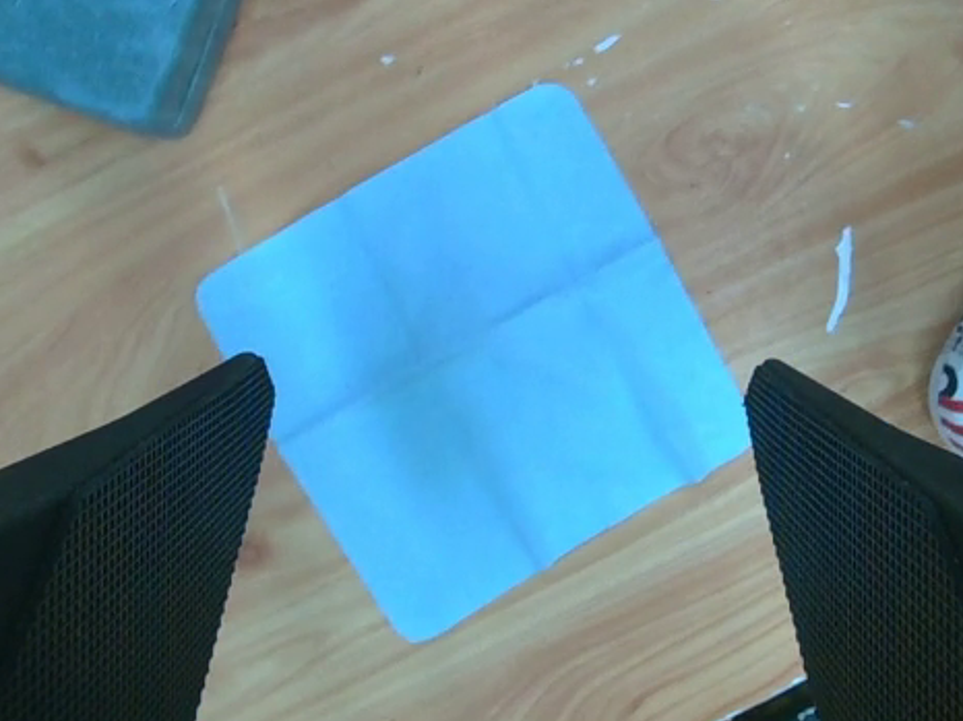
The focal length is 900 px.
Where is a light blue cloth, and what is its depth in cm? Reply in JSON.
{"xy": [484, 350], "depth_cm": 28.3}
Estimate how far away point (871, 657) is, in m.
0.100
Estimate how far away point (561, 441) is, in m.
0.283
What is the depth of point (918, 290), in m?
0.287
